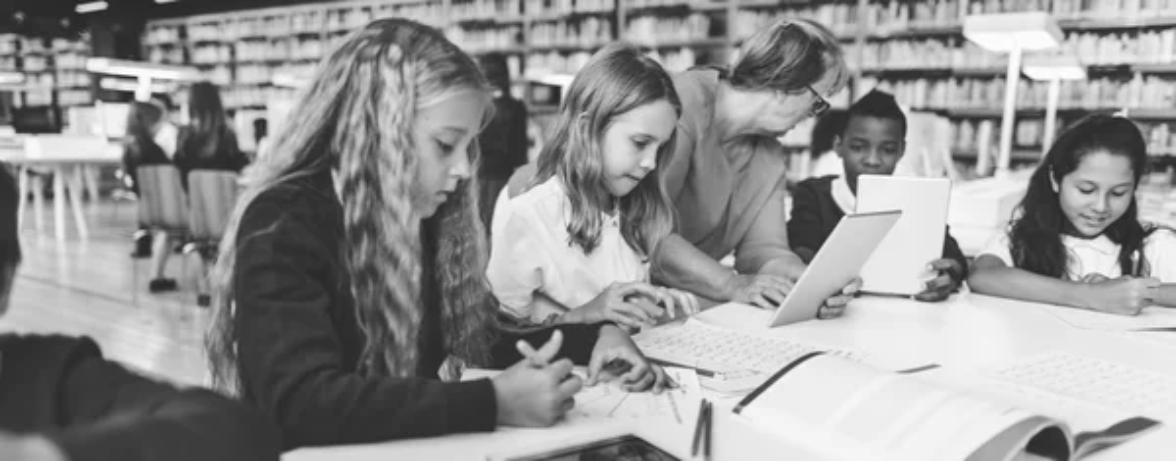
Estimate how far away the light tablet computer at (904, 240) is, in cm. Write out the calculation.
Edges: (903, 175), (903, 295)
Real size ≈ 23.2 cm
Size in the image = 295 − 175 = 120 px
Focal length ≈ 830 px
Distance = focal length × real size ÷ size in the image = 830 × 23.2 ÷ 120 = 160.5 cm
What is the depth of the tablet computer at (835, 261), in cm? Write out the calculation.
Edges: (769, 325), (901, 211)
Real size ≈ 28.3 cm
Size in the image = √((901 − 769)² + (325 − 211)²) = 174 px
Distance = focal length × real size ÷ size in the image = 830 × 28.3 ÷ 174 = 135.0 cm
